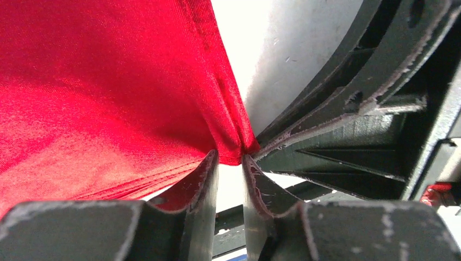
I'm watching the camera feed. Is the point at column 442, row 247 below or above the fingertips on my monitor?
Below
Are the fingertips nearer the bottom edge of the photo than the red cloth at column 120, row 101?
Yes
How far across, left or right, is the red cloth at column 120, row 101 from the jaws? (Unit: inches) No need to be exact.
Left by 2 in
